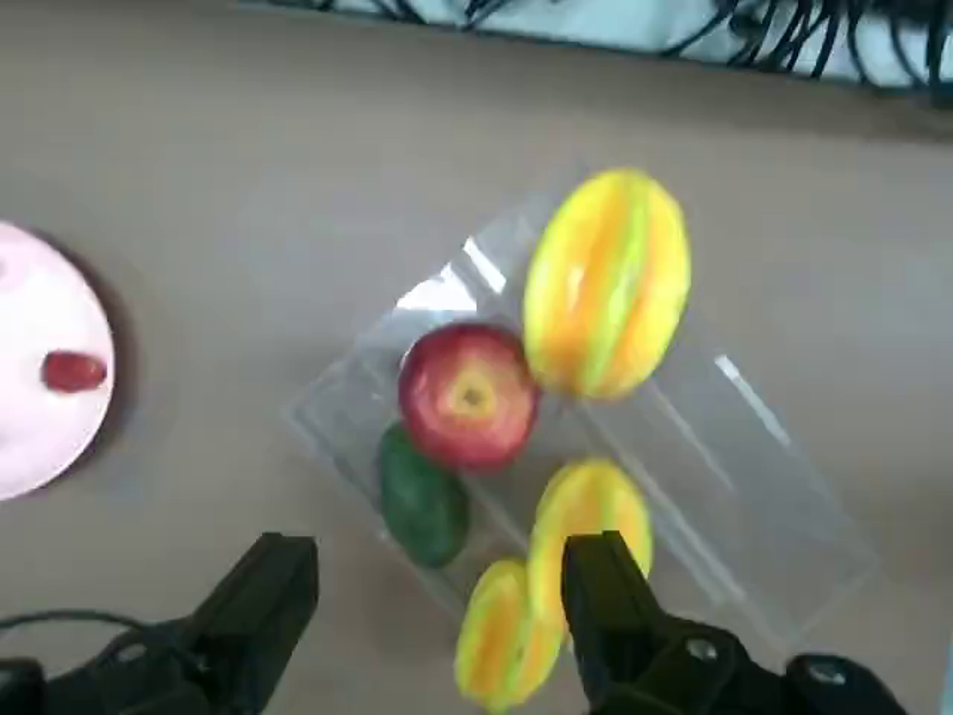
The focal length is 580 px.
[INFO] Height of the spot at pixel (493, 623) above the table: 3.2 inches
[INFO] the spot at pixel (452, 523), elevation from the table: 3.0 inches
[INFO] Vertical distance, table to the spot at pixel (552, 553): 5.5 inches
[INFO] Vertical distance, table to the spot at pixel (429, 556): 3.0 inches
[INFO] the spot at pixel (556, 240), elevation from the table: 7.8 inches
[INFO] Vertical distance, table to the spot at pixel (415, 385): 6.1 inches
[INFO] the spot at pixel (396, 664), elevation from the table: 0.0 inches
